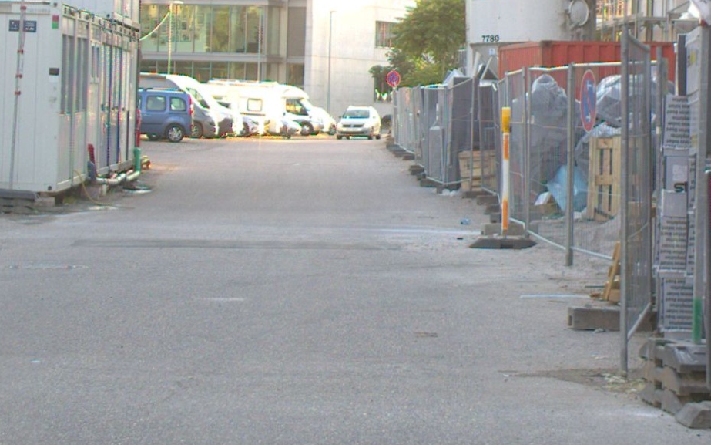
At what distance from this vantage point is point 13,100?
38.8 meters

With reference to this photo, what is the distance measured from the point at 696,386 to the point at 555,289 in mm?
9599

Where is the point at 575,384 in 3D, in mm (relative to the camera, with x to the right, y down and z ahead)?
(1257, 921, 15175)

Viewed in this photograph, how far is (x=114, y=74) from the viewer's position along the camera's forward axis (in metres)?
44.4

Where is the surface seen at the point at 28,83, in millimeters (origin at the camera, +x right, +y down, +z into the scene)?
(-4811, -2028, 38802)

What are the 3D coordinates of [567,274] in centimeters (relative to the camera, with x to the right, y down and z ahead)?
(202, 49, 2526)

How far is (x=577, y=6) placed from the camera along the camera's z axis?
50.5 meters

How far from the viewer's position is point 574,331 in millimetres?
18787

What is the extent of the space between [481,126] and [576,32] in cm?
280

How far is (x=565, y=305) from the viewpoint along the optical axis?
21.1 metres

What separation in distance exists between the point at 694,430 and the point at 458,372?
2919 millimetres

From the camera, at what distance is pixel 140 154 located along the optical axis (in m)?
50.9

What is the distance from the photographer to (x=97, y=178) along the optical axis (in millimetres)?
41831

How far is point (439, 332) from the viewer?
1862cm

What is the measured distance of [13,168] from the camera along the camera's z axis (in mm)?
38856
